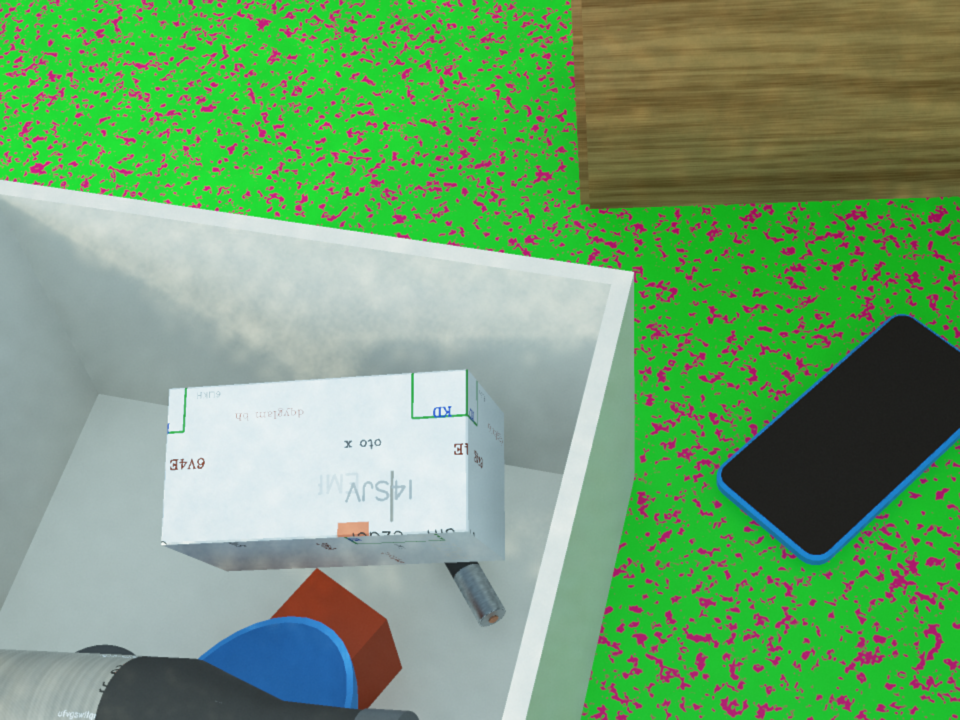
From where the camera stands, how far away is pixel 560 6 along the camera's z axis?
98.0cm

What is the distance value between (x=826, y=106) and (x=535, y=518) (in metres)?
0.265

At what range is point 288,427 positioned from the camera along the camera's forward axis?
2.118 feet

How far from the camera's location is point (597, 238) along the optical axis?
87.2 cm

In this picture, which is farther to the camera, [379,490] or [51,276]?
[51,276]

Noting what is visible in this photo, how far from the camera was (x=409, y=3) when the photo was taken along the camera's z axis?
0.993 m

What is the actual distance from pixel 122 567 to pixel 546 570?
0.291 meters

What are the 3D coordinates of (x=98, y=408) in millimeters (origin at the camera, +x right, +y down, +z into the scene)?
(-205, 26, 832)

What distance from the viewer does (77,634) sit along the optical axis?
757 mm

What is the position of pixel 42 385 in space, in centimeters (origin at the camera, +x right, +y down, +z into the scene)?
(-21.9, 1.3, 77.4)

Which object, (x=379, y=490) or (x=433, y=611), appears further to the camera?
(x=433, y=611)

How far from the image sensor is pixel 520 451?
2.545ft

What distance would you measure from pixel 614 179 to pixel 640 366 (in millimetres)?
112

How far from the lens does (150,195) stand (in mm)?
919

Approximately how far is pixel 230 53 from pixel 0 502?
1.173 feet

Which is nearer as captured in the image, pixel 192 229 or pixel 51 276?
pixel 192 229

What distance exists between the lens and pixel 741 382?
810 millimetres
